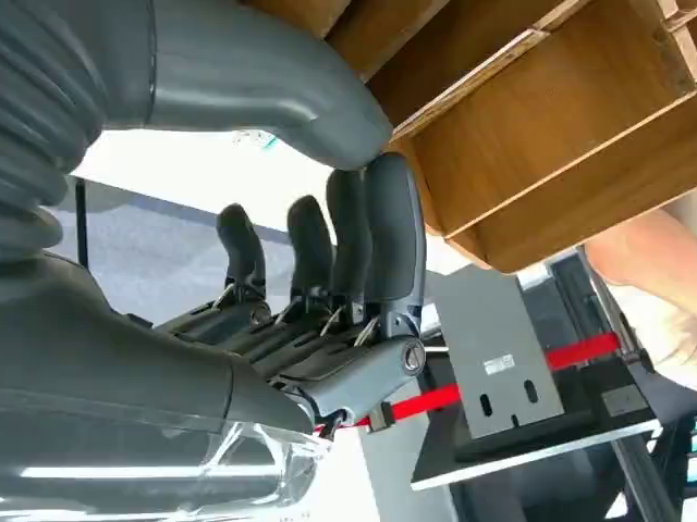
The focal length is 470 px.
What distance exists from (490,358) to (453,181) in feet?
2.929

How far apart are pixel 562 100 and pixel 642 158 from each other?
0.130 feet

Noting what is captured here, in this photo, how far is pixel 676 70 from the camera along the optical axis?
137 millimetres

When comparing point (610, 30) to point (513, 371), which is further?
point (513, 371)

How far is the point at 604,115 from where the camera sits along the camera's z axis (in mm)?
151

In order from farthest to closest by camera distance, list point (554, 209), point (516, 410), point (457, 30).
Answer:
point (516, 410) → point (554, 209) → point (457, 30)

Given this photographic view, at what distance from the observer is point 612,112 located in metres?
0.150

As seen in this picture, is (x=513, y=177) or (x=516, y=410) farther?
(x=516, y=410)

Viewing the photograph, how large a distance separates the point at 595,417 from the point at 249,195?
33.43 inches

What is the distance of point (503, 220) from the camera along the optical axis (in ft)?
0.673

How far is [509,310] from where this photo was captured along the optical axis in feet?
3.353

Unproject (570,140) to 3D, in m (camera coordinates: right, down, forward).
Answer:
(0.077, -0.042, 0.158)

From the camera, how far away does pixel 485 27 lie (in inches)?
5.03

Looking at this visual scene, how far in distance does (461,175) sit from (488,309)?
91.0 cm

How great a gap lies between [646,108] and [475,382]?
934 mm

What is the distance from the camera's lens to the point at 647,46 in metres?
0.144

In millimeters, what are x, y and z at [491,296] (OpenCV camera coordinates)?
(326, 81, 1050)

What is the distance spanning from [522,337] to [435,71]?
94.5 cm

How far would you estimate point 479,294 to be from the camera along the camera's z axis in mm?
1067

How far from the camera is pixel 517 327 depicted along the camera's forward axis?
39.36 inches

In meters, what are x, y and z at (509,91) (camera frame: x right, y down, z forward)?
(0.061, -0.064, 0.175)

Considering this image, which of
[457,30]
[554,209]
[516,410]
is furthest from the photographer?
[516,410]
